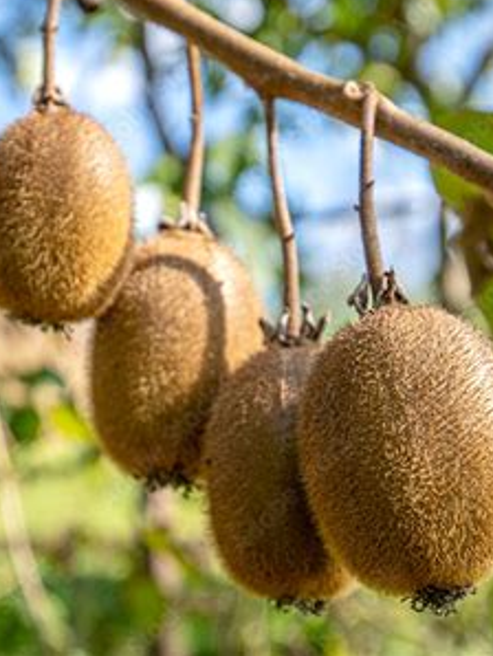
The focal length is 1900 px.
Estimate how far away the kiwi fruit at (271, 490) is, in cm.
43.7
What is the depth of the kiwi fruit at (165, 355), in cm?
48.4
